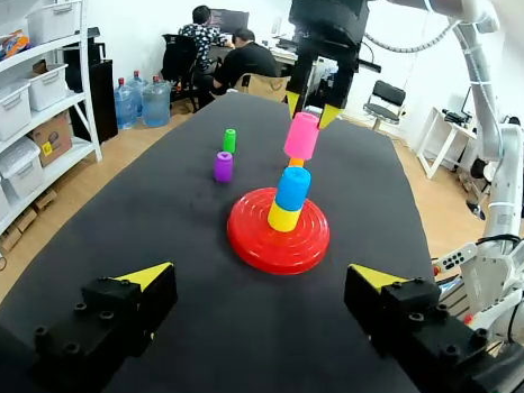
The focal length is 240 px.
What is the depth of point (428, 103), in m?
2.259
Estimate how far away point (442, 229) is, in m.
1.414
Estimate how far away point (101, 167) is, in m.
1.433
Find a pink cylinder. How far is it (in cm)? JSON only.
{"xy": [300, 134], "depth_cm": 29.7}
